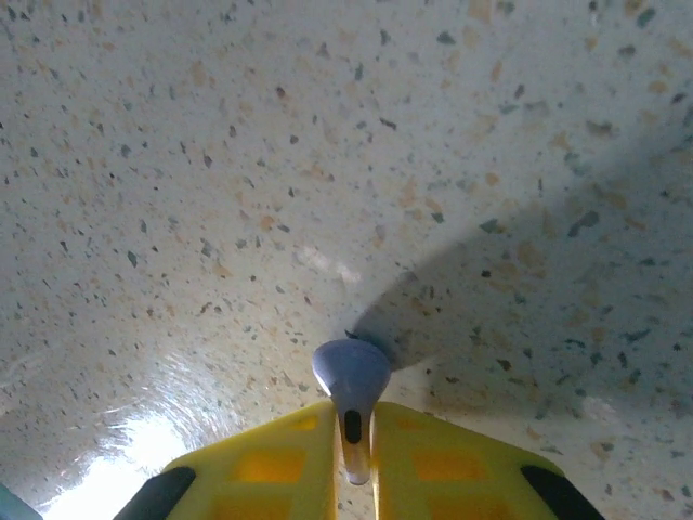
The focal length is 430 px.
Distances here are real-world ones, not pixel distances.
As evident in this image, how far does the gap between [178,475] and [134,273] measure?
68 millimetres

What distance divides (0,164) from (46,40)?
0.045 metres

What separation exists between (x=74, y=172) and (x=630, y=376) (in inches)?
5.17

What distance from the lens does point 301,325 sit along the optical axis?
9.6 cm

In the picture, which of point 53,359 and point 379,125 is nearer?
point 379,125

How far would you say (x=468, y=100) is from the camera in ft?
0.212

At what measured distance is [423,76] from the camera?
66 millimetres

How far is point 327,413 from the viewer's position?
0.270ft

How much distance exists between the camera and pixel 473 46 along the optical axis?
0.062 m

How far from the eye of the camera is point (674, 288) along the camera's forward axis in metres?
0.063

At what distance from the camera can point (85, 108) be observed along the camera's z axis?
0.099 m

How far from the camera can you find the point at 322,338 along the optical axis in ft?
0.310

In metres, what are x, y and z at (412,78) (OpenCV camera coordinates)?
(0.010, -0.029, 0.067)

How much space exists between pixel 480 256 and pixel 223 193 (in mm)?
54

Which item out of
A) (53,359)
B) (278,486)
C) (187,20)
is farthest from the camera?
(53,359)

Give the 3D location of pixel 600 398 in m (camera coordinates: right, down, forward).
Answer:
(0.044, 0.023, 0.073)

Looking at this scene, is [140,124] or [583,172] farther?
[140,124]
